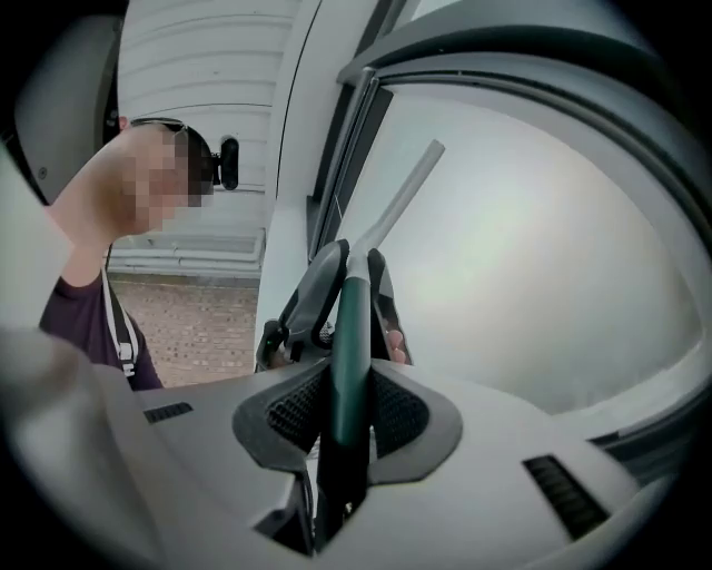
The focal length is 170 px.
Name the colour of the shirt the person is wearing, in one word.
Purple
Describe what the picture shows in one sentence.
A fisheye view shows black gripper jaws holding a long object with a green lower part and a grey tip beside a window, with a person, a pale panelled wall and brick paving to the left.
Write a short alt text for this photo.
A gripper holds a slim tool near a window while a person with a blurred face stands to the left.
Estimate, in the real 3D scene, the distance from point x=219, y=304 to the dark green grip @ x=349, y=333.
7.3 feet
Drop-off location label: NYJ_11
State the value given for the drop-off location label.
The drop-off location label is NYJ_11.
